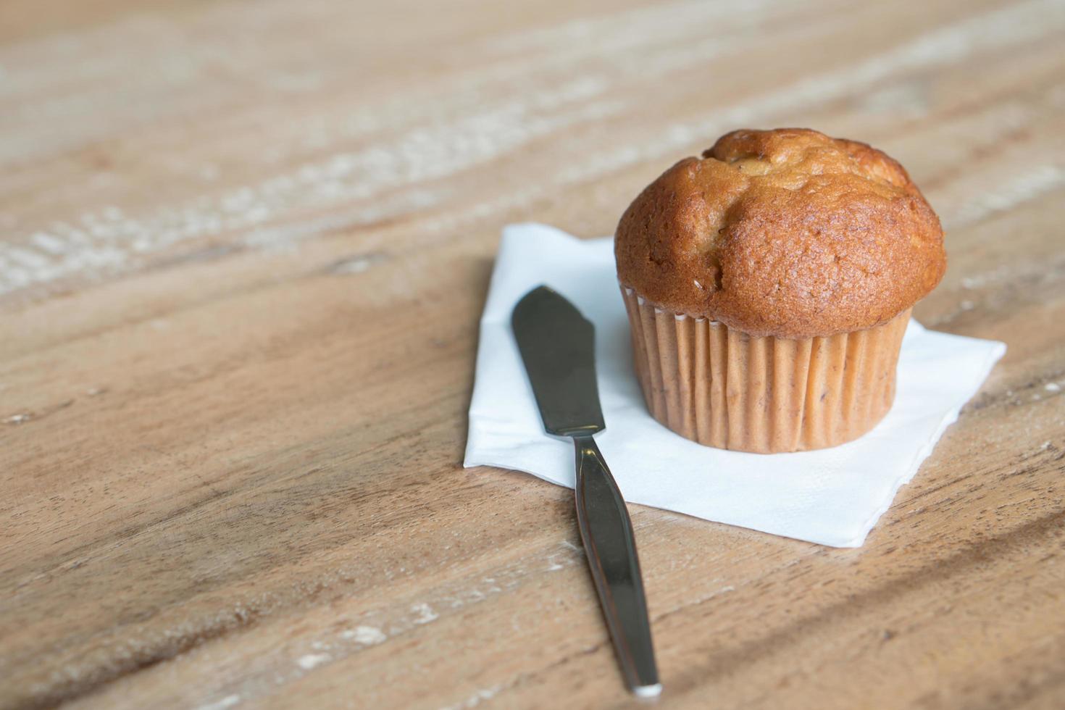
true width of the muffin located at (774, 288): 8cm
